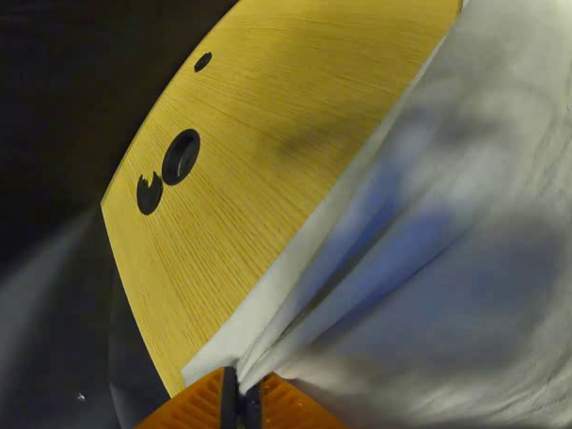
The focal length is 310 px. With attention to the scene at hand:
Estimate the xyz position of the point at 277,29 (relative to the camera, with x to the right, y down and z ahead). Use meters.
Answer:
(-0.001, -0.205, 0.242)

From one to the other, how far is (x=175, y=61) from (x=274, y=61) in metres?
0.188

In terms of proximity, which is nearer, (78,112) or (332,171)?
(332,171)

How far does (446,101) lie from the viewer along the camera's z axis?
0.124m

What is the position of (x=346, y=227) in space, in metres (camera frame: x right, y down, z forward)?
(0.027, 0.006, 0.133)

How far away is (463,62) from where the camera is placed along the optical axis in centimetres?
12.2

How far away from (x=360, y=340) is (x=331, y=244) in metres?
0.050

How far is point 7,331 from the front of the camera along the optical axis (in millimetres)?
248

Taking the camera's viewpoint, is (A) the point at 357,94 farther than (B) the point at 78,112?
No

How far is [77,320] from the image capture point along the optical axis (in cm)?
34.2

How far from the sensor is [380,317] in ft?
0.380

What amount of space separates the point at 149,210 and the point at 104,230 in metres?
0.189

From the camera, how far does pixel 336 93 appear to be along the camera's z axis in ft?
0.573

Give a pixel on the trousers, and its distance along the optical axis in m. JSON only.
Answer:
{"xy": [490, 250], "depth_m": 0.100}

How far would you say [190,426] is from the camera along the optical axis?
7.6cm

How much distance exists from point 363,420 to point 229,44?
385mm

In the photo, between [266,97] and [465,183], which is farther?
[266,97]

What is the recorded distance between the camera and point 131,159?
349mm
